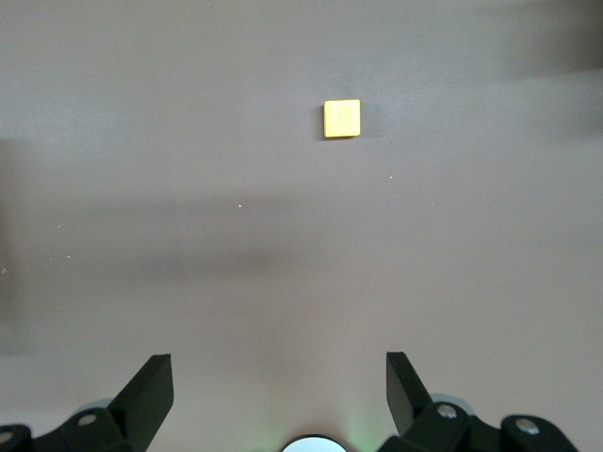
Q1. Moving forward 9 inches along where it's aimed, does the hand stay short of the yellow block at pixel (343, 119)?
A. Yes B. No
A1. A. Yes

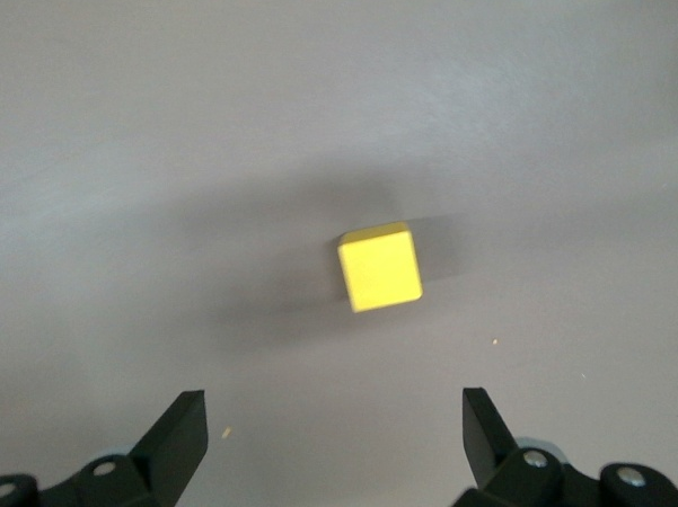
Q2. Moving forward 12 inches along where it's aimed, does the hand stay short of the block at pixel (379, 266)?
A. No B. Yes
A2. A. No

